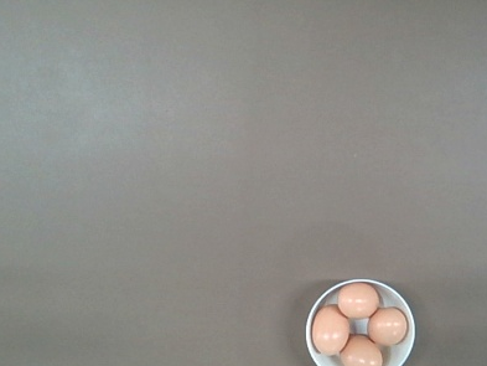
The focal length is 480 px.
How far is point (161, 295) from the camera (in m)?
0.561
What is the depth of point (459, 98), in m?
0.540
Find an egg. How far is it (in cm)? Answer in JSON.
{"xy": [361, 357], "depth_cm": 50.7}
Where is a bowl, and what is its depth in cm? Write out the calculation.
Location: (397, 354)
Opposite edges: (306, 332), (414, 332)
Size in pixels = 414 - 306 = 108 px
Actual size ≈ 11.9 cm
Depth = focal length × actual size / size in pixels = 480 × 11.9 / 108 = 52.9 cm
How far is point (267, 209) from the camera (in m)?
0.551
